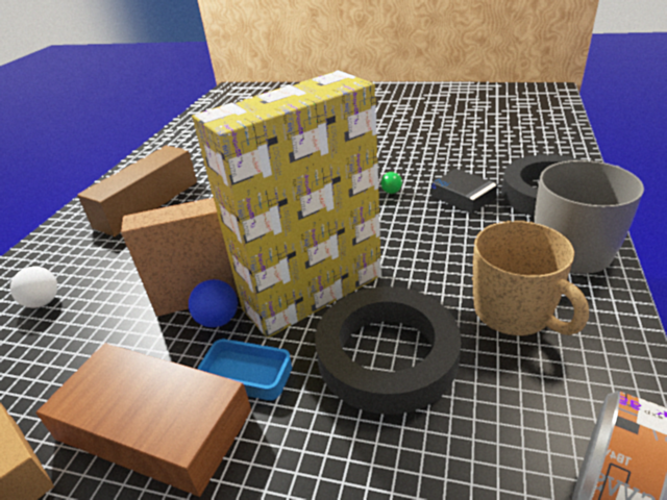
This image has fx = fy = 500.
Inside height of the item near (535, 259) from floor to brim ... 2.6 inches
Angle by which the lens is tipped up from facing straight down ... 54 deg
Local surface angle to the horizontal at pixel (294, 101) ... 0 deg
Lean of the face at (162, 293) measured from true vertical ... 0 deg
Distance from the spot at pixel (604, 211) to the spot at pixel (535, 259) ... 2.7 inches
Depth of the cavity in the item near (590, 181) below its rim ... 2.9 inches
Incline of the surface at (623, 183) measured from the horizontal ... 89 deg
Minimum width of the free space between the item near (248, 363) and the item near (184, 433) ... 0.3 inches
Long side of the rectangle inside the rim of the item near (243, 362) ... 2.5 inches
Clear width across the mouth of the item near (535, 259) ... 2.9 inches
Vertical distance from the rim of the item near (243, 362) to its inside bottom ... 0.5 inches
